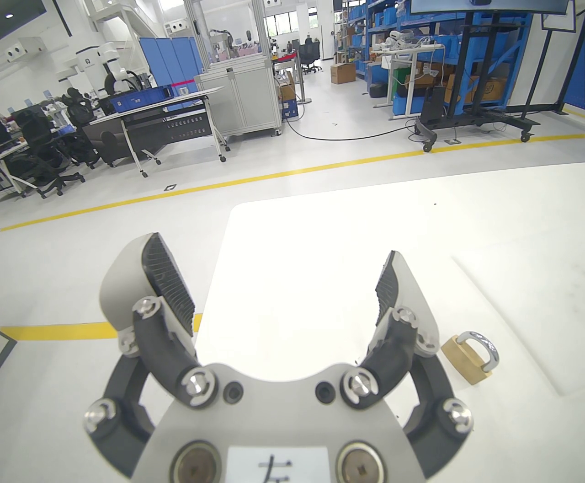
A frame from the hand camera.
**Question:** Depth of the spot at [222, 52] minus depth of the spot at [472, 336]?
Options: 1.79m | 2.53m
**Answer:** 2.53m

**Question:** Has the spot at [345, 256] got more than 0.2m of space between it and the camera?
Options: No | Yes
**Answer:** Yes

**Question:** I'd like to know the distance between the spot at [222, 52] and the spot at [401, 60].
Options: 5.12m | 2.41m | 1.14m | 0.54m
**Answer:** 2.41m

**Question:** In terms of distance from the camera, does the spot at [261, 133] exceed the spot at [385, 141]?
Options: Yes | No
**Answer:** Yes

